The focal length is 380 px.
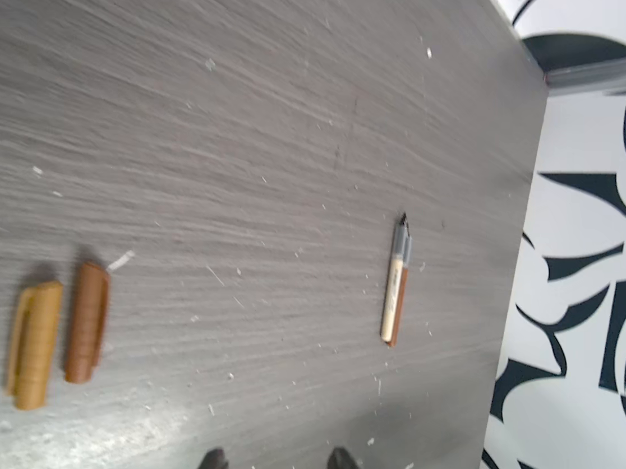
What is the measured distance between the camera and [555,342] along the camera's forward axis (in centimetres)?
70.2

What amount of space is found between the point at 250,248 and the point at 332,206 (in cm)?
9.2

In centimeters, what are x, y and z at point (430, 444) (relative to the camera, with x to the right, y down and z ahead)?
(15.9, 27.2, 52.1)

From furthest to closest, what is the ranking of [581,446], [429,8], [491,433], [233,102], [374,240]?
1. [491,433]
2. [581,446]
3. [429,8]
4. [374,240]
5. [233,102]

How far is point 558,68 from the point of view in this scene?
2.366ft

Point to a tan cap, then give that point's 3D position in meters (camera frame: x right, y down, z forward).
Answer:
[32,344], at (-0.132, 0.048, 0.159)

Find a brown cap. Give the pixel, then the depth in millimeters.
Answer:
(88, 324), 176 millimeters

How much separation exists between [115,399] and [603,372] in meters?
0.747

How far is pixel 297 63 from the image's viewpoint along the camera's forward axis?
11.14 inches

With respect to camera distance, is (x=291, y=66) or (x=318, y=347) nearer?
(x=291, y=66)

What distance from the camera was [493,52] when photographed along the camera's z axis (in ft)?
1.749

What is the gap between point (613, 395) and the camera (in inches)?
25.25

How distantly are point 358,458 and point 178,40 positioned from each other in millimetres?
393

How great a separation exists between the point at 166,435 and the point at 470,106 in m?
0.477

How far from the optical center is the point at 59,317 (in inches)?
6.88

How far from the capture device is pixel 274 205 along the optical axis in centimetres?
27.8

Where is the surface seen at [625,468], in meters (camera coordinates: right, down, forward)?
(0.478, 0.342, 0.618)

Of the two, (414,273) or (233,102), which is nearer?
(233,102)

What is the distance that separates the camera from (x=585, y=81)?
0.715 m
